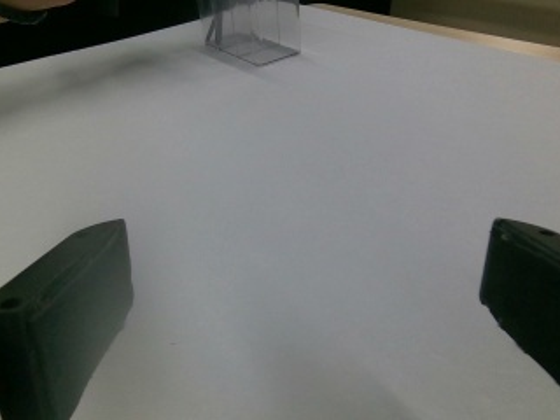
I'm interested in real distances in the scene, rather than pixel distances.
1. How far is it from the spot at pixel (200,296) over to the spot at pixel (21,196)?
16.6 cm
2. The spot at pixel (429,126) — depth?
27.6 cm
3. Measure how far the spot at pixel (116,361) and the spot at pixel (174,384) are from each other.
2.9 cm
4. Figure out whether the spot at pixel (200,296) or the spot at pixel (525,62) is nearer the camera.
the spot at pixel (200,296)
